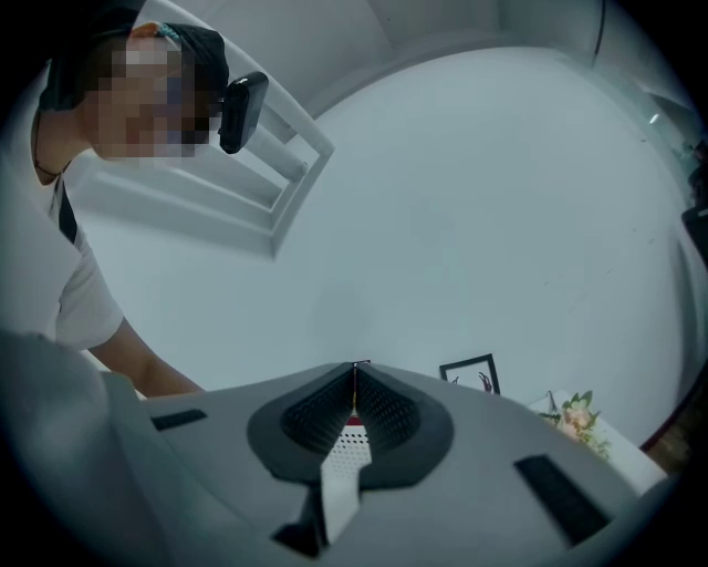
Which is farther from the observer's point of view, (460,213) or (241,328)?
(241,328)

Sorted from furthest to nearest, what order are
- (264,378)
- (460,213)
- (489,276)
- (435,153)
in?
1. (264,378)
2. (435,153)
3. (460,213)
4. (489,276)

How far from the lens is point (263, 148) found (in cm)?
58.9

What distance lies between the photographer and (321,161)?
2.466 feet

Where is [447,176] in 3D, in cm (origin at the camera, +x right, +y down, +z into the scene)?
(31.1, -33.8, 46.0)

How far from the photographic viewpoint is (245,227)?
71.3 centimetres

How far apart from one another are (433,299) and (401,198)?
0.351 metres

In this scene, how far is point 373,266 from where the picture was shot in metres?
0.554

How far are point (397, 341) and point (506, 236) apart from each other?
1.450 ft

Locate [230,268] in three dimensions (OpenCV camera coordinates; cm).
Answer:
(-50.2, -4.2, 59.6)

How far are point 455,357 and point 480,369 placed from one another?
76 millimetres

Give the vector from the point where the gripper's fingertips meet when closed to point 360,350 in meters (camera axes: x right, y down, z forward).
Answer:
(0.030, 0.190, 0.434)

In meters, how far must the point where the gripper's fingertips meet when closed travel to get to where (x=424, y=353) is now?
0.431

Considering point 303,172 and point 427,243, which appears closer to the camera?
point 427,243

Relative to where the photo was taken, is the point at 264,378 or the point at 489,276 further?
the point at 264,378

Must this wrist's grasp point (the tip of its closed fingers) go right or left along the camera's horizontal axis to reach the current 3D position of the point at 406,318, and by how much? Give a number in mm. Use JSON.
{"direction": "right", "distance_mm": 167}

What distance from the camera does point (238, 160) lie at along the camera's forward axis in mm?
607

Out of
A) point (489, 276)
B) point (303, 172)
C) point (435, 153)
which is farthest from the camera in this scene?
point (303, 172)

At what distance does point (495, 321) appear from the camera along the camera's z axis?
14.07 inches

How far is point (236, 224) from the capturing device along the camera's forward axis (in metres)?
0.672

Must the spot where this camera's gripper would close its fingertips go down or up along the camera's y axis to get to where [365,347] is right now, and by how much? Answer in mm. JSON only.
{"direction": "down", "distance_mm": 174}

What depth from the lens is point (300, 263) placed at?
0.716m

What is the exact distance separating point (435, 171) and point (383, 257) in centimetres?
35.4

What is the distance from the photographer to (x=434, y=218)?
0.473m

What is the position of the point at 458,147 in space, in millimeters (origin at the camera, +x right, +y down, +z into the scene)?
(372, -463, 444)

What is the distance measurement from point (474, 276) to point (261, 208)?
3.396 ft

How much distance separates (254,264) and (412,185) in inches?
28.84
